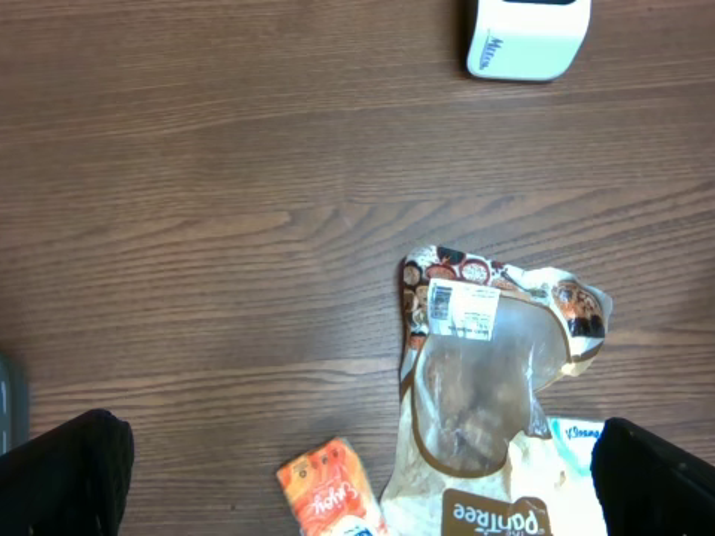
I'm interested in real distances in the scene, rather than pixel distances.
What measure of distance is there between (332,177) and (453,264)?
13.0cm

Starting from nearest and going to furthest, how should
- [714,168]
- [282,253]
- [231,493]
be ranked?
[231,493] < [282,253] < [714,168]

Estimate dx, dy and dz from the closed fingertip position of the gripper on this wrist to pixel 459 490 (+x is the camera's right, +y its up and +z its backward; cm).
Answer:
(6.8, -11.1, -21.8)

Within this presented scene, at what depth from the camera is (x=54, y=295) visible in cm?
37.4

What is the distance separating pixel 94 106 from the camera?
0.416 m

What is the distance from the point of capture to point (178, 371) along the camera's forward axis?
1.191 feet

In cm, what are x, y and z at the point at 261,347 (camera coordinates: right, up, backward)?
(-7.3, -6.1, -36.9)

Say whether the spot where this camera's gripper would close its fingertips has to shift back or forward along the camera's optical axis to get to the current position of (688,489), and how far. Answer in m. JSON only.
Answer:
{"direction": "back", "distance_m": 0.026}

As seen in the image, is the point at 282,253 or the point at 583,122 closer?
the point at 282,253

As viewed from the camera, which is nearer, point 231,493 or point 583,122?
point 231,493

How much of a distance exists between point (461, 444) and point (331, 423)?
0.309ft

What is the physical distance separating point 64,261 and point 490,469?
0.353 meters

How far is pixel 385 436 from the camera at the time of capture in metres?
0.356

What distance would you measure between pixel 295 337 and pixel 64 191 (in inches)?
8.95

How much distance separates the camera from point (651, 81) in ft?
1.437

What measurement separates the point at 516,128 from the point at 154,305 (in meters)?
0.336

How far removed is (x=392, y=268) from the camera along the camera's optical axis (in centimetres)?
38.7

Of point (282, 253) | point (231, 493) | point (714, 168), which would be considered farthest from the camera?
point (714, 168)

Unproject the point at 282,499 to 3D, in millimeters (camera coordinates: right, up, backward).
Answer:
(-54, -166, -344)

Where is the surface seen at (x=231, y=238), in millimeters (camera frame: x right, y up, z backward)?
(-101, 23, -390)

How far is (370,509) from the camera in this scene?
1.046ft

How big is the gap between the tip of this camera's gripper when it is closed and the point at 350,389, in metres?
0.274

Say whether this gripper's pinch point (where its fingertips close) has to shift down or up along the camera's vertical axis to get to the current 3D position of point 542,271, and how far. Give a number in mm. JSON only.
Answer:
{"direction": "up", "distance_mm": 31}

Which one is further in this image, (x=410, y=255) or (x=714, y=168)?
(x=714, y=168)

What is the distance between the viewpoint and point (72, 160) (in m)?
0.403

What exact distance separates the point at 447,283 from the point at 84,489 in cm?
27.7

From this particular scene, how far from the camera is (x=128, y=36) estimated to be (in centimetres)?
43.4
